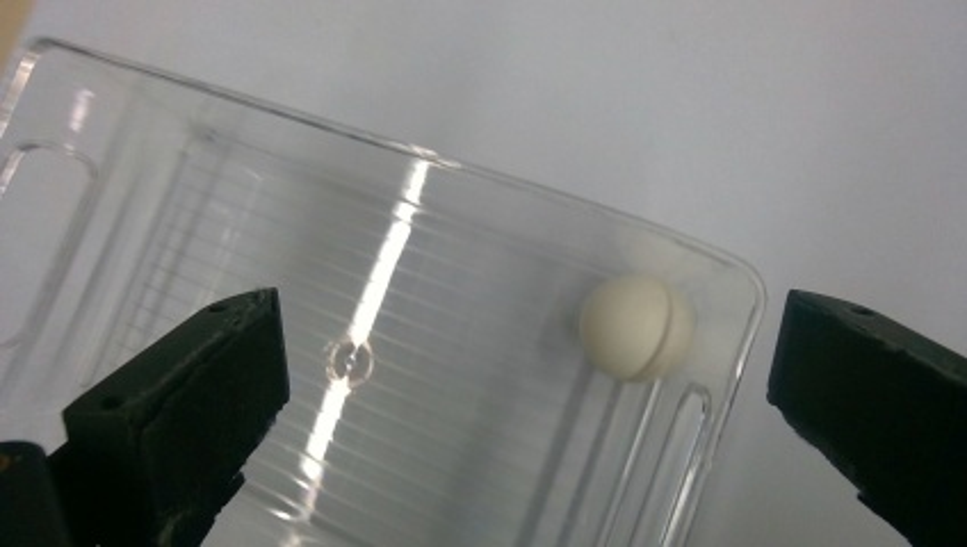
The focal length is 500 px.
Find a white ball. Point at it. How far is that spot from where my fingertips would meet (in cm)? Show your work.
Where the fingertips would meet: at (525, 306), depth ≈ 11.4 cm
White ball: at (635, 327), depth ≈ 17.0 cm
Ahead = object depth - fingertip depth = 17.0 - 11.4 = 5.6 cm
Right of the fingertips ≈ 4.2 cm
Down from the fingertips ≈ 1.1 cm
Total distance = sqrt(ahead^2 + right^2 + down^2) = sqrt(5.6^2 + 4.2^2 + 1.1^2) = 7.1 cm
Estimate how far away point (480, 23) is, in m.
0.24
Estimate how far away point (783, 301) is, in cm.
20.8
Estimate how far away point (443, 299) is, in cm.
22.5
